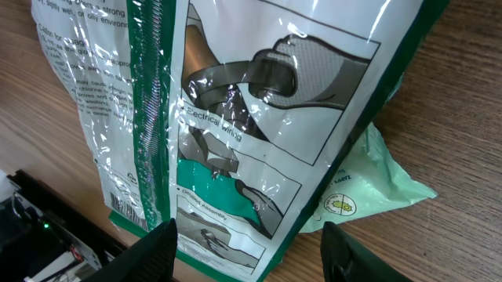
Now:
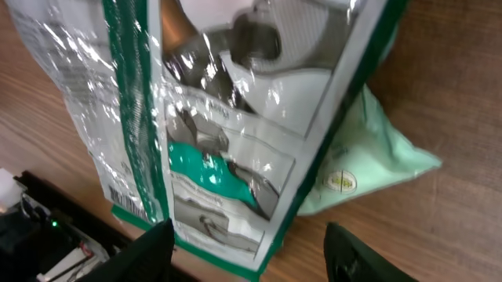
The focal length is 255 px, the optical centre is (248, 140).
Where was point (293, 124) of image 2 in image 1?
[303, 153]
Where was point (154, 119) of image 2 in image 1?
[166, 136]
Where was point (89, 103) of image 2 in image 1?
[102, 115]
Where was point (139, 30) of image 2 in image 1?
[161, 55]
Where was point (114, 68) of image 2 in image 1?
[133, 86]
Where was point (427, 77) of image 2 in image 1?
[426, 113]
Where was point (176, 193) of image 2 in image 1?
[179, 206]
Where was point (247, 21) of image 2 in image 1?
[267, 60]
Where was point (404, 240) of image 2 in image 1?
[397, 262]
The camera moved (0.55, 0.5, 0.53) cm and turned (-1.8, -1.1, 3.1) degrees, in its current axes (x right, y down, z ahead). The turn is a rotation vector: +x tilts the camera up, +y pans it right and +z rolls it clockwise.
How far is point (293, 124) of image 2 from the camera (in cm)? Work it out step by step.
Match in image 1: (303, 153)
Lens distortion: small
Without the rotation = (303, 153) rotated by (1.8, 1.1, -3.1) degrees = (308, 142)
Parallax in y = 142 - 124 = 18 px
Pixels from centre = 142 - 140 = 2 px
Depth = (focal length × move down - pixels from centre × move ahead) / parallax = (255 × 0.5 - 2 × 0.53) / 18 = (127.5 - 1.06) / 18 = 126.44 / 18 = 7.0 cm
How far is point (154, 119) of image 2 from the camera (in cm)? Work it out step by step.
Match in image 1: (166, 136)
Lens distortion: small
Without the rotation = (166, 136) rotated by (1.8, 1.1, -3.1) degrees = (171, 132)
Parallax in x = 171 - 154 = 17 px
Pixels from centre = 171 - 248 = -77 px
Depth = (focal length × move right - pixels from centre × move ahead) / parallax = (255 × 0.55 - (-77) × 0.53) / 17 = (140.25 - (-40.81)) / 17 = 181.06 / 17 = 10.7 cm
